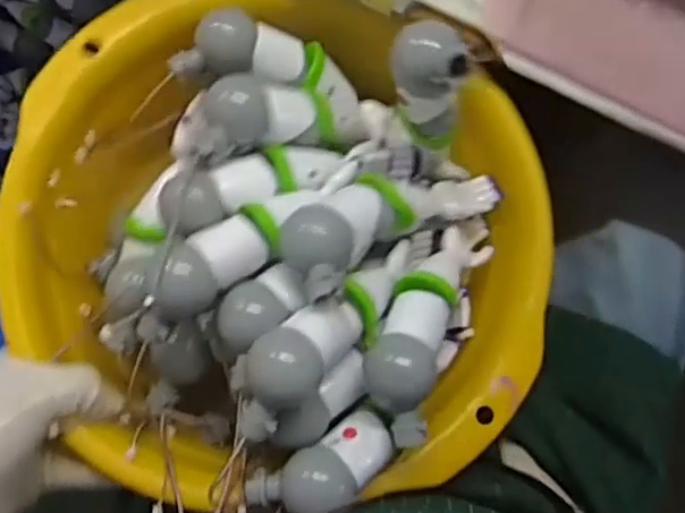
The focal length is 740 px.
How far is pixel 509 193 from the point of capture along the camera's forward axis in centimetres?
43.9

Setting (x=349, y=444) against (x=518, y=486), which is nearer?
(x=349, y=444)

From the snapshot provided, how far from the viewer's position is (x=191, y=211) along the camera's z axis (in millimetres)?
378

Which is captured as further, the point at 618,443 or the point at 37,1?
the point at 37,1

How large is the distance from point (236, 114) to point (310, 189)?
0.183ft

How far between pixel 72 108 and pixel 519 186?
0.256 meters

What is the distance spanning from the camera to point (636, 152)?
0.517m

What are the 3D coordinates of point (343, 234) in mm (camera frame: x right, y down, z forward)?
(0, -11, 365)

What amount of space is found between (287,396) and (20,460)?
0.425ft

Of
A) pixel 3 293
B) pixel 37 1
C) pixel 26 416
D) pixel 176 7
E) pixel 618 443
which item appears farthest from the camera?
pixel 37 1

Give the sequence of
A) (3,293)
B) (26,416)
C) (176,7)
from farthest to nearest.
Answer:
1. (176,7)
2. (3,293)
3. (26,416)

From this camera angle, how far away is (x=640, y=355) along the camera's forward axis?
50.7cm

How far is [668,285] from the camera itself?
0.521 m

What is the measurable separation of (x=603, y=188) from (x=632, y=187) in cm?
2.0

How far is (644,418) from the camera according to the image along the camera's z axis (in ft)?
1.669

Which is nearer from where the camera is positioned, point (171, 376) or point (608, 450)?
point (171, 376)

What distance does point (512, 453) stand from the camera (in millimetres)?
480

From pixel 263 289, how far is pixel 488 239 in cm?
15.4

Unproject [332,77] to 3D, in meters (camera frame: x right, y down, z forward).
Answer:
(-0.006, -0.108, 0.446)

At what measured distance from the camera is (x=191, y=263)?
0.358 metres

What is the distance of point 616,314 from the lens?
50.9 centimetres

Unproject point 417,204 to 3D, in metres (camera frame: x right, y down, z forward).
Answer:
(0.044, -0.030, 0.433)

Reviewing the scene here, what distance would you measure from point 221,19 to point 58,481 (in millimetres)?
262
